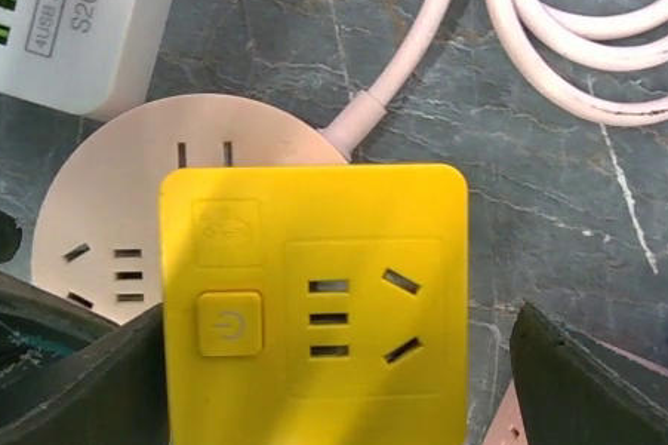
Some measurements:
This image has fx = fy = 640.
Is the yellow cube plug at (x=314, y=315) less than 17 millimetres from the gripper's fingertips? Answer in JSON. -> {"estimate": false}
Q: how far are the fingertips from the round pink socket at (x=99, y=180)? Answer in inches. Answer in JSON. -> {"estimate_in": 3.2}
